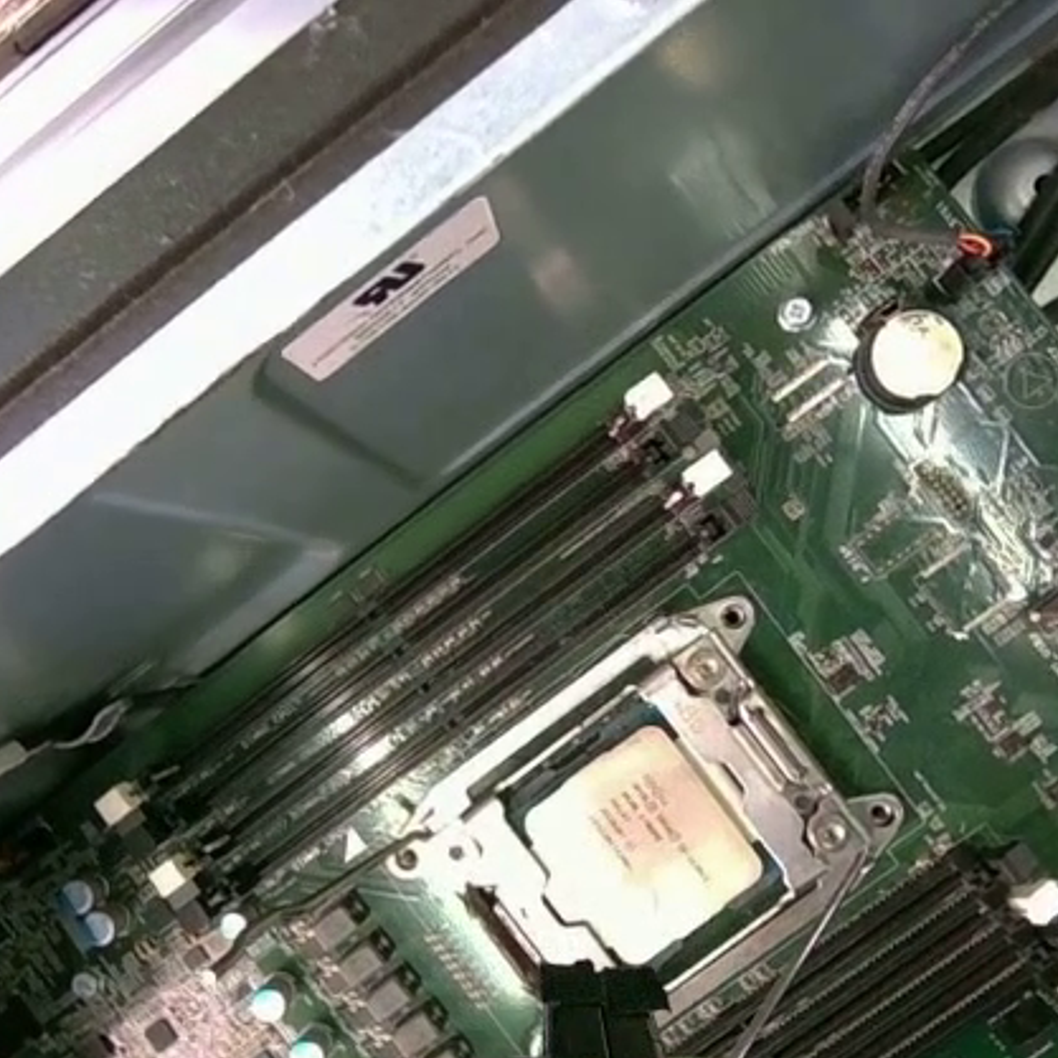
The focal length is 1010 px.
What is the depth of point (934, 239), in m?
0.219
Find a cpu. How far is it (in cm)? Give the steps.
Pixel: (645, 830)
Opposite edges: (573, 772), (696, 927)
Size in the image = sqrt((696 - 573)^2 + (927 - 772)^2) = 198 px
Physical size: about 4.4 cm
Depth = focal length * physical size / size in the image = 1010 * 4.4 / 198 = 22.4 cm
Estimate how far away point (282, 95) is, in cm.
8.2
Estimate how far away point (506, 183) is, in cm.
11.5
